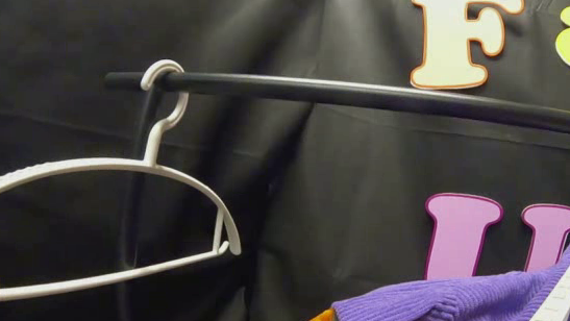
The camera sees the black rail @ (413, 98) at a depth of 18.4 cm.
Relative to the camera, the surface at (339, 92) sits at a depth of 19.8 cm.
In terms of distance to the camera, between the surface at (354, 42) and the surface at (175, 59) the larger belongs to the surface at (354, 42).
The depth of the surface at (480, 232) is 52.1 cm.
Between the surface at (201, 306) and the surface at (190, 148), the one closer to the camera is the surface at (190, 148).
